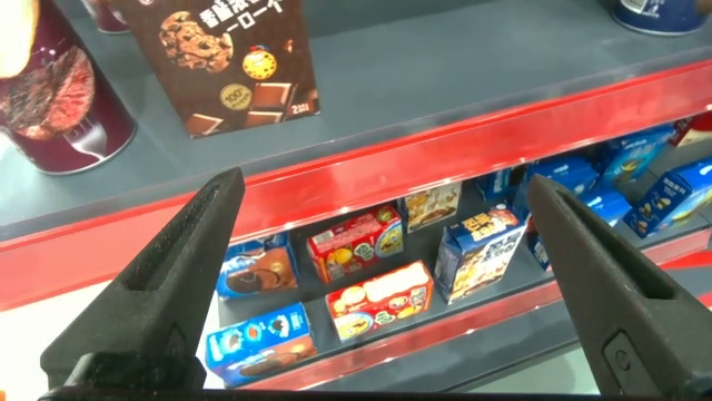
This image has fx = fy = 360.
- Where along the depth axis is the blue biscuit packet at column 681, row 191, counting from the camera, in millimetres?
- 567mm
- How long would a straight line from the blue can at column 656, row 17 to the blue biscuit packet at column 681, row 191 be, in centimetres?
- 40.6cm
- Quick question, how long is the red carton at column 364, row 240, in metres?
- 0.157m
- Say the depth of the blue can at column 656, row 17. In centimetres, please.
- 29.4cm
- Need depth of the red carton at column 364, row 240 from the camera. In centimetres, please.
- 60.1cm
